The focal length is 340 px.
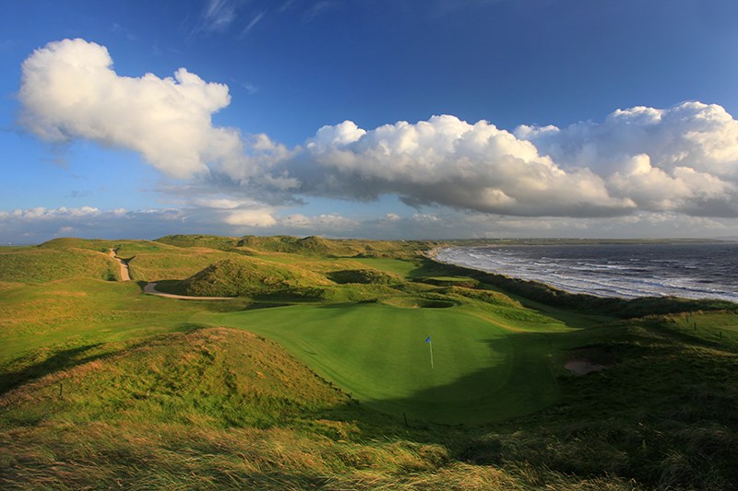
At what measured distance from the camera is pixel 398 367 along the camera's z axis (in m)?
19.7

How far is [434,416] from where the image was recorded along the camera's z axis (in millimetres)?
14750

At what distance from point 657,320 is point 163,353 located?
34751 mm

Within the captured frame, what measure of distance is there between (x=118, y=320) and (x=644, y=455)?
36475mm

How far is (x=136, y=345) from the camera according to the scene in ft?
64.4

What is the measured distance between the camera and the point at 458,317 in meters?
30.1

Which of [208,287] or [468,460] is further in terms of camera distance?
[208,287]

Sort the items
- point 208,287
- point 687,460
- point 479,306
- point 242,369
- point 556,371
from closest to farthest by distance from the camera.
point 687,460 < point 242,369 < point 556,371 < point 479,306 < point 208,287

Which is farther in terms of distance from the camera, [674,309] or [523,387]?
[674,309]

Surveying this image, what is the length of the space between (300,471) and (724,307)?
50414mm

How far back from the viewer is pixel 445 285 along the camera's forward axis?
227 feet

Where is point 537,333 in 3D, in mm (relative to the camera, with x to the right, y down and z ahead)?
(13637, 7174, 27906)

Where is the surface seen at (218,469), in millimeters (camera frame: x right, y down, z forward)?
(-2449, 3640, 5594)

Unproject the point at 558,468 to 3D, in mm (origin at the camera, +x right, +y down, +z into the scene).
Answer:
(3884, 4574, 7059)

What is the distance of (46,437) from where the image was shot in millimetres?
7648

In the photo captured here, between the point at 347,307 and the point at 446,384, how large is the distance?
1815 cm

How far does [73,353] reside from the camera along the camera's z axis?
63.9 ft

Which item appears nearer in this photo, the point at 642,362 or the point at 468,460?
the point at 468,460

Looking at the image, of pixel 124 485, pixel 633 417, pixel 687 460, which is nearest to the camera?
pixel 124 485

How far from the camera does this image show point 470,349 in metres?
22.4

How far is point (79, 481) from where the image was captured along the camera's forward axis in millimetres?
5227

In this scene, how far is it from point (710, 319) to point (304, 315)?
32973mm

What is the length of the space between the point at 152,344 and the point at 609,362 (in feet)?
86.8
